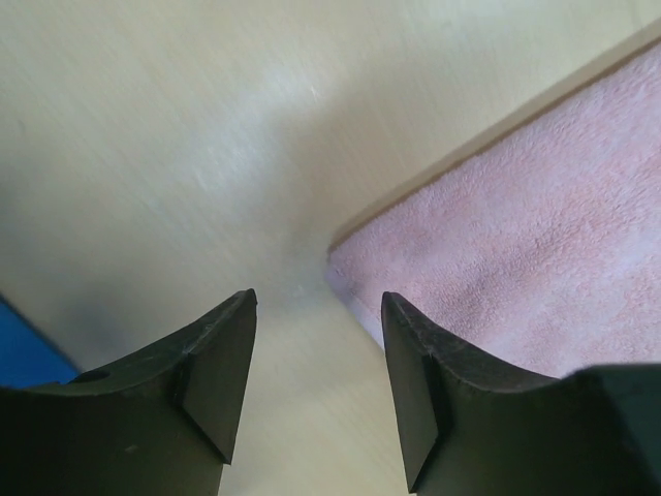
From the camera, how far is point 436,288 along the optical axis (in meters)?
0.18

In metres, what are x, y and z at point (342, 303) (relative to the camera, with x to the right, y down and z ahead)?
(0.004, 0.023, 0.189)

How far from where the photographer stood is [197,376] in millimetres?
89

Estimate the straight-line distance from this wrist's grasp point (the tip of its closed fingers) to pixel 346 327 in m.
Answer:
0.05

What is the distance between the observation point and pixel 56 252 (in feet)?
0.61

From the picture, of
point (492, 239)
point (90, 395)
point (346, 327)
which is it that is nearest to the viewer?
point (90, 395)

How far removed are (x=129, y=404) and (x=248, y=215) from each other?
0.12 meters

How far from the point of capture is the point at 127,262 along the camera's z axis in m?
0.19

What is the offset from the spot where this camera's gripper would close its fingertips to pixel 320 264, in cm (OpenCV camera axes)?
(0.0, -1.2, 3.2)

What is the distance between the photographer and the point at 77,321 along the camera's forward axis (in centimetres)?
20.3

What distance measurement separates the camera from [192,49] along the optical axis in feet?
0.49

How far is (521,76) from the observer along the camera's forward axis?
0.14m

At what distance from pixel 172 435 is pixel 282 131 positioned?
11.7cm

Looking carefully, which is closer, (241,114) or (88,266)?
(241,114)

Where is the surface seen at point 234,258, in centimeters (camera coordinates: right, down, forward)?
(-4.5, 0.2, 18.3)

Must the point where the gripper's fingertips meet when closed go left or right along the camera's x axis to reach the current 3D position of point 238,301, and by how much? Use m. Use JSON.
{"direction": "left", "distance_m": 0.025}

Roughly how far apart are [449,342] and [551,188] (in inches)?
3.85

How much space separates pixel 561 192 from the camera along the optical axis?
157mm

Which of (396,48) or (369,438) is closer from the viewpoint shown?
(396,48)

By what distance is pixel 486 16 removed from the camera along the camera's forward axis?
0.453 ft

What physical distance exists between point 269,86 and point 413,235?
0.08 metres

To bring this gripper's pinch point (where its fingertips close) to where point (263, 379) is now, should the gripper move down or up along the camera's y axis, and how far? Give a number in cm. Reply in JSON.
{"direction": "down", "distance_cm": 5.0}

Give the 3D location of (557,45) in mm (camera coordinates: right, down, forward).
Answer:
(79, -73, 140)

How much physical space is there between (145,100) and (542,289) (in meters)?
0.18

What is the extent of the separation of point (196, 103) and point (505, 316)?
0.522 ft

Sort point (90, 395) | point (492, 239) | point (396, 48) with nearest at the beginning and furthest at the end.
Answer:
1. point (90, 395)
2. point (396, 48)
3. point (492, 239)

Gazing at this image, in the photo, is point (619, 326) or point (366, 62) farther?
point (619, 326)
